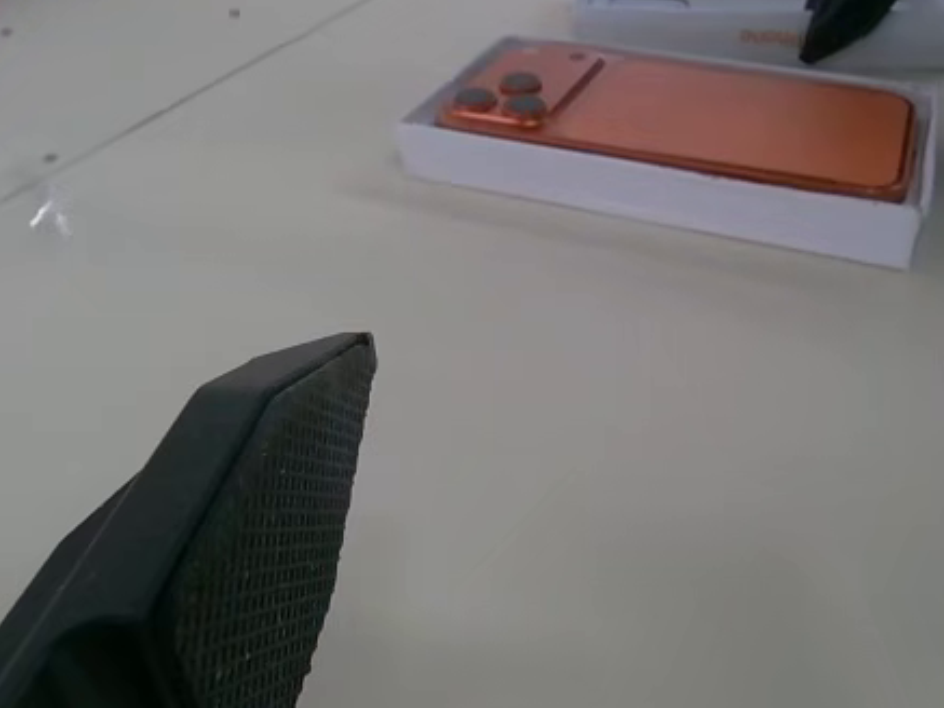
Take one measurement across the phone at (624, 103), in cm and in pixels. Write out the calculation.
True span ~ 15.8 cm
Endpoints: (468, 79), (914, 150)
Apparent span = sqrt((914 - 468)**2 + (150 - 79)**2) = 452 px
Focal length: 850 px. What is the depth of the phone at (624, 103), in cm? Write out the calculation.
Depth = focal length * true span / apparent span = 850 * 15.8 / 452 = 29.7 cm
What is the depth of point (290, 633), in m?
0.076
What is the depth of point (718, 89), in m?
0.307
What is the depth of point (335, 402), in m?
0.092
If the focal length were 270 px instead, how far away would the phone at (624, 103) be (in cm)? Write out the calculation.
Depth = focal length * true span / apparent span = 270 * 15.8 / 452 = 9.4 cm
